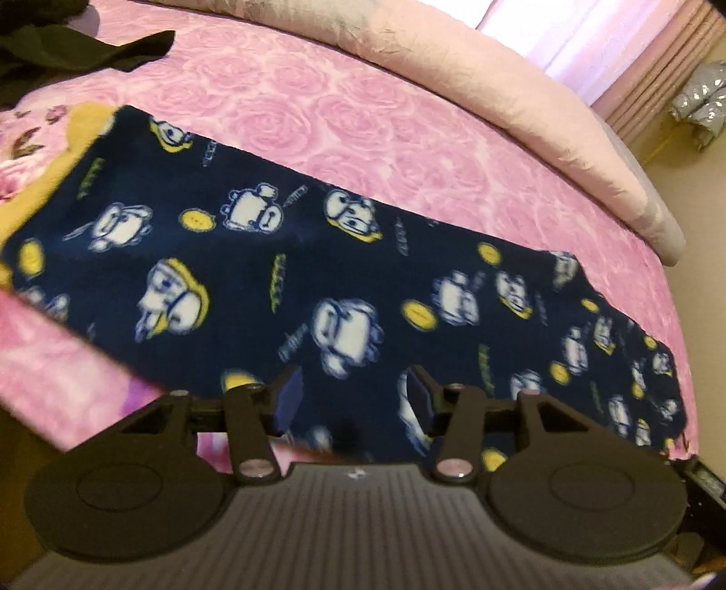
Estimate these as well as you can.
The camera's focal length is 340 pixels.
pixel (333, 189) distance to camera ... 0.329 meters
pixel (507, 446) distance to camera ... 0.261 meters
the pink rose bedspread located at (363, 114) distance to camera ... 0.495 meters
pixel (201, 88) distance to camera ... 0.382 meters
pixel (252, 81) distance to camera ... 0.431 meters
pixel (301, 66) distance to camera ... 0.504 meters
